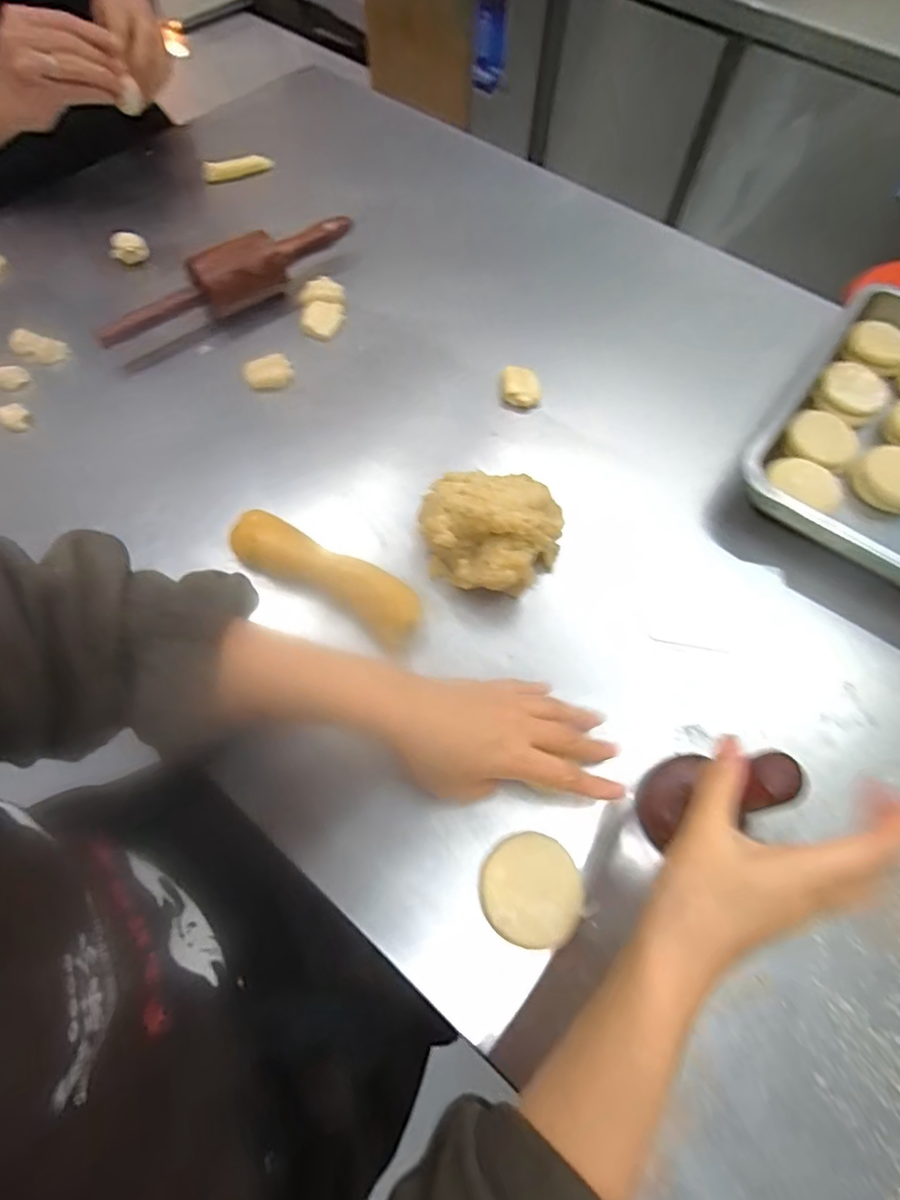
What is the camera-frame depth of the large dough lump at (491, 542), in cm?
46.2
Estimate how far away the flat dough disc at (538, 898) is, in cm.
36.5
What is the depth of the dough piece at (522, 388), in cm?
55.9
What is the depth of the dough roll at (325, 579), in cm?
45.3
